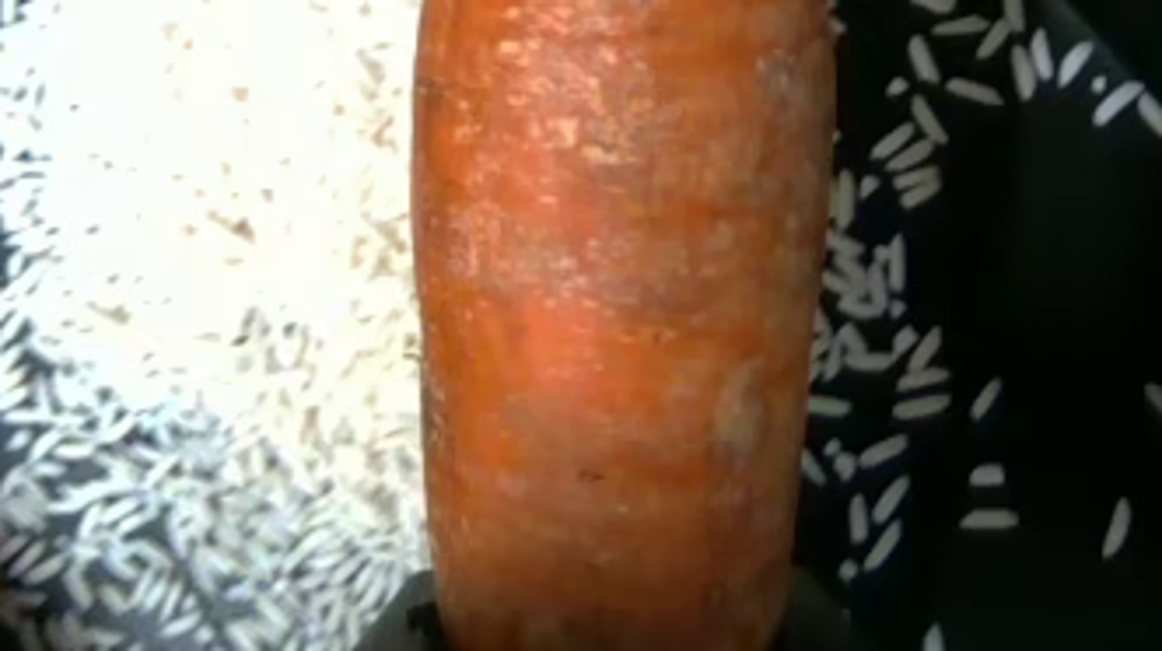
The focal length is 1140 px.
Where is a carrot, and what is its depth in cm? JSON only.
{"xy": [628, 40], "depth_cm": 6.3}
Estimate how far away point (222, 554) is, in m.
0.15
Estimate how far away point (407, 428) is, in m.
0.15
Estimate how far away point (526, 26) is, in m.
0.06
